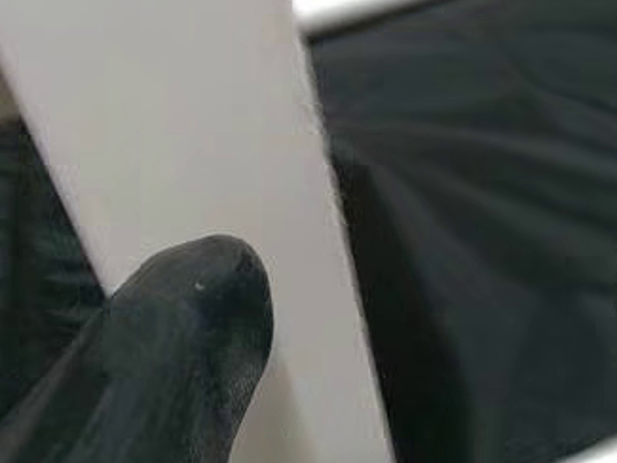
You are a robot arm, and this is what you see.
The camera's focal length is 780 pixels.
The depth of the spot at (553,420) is 0.278 m.
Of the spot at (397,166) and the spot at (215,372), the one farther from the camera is the spot at (397,166).
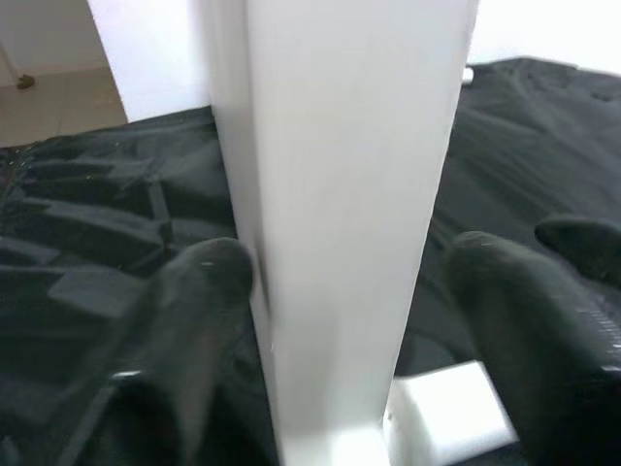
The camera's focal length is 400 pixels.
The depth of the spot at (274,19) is 0.063 m.
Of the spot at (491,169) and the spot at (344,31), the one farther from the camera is the spot at (491,169).
